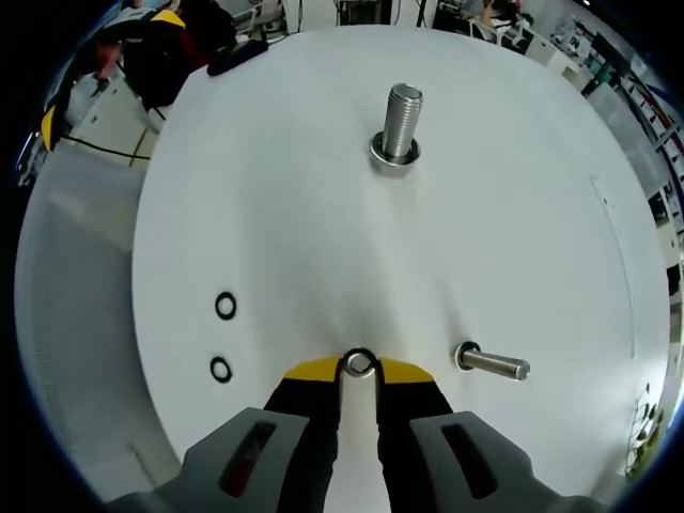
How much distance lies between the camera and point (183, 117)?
0.631 ft

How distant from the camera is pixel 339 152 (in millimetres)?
160

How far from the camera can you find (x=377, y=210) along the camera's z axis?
147 millimetres

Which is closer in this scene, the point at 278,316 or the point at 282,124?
the point at 278,316

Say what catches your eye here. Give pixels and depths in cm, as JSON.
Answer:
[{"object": "small bolt", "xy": [492, 364], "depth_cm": 8.7}, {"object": "washer", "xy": [360, 364], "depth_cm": 12.2}, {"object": "large bolt", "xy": [398, 128], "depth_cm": 11.7}]

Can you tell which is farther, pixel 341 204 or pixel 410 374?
pixel 341 204

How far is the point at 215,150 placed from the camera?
168mm

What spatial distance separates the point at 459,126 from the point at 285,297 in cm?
21.1

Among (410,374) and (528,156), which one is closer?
(410,374)

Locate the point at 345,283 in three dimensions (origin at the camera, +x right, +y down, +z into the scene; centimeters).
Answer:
(-0.2, 1.3, 13.5)

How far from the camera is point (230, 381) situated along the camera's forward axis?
120 millimetres

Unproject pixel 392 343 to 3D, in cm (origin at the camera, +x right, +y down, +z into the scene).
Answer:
(2.5, 4.7, 12.6)

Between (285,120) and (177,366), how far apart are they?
8.89 inches

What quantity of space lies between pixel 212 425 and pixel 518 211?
291mm

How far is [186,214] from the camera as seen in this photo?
0.151 meters

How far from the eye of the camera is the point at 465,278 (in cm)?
13.4

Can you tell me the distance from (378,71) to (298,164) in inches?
6.77

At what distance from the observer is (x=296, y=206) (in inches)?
5.86
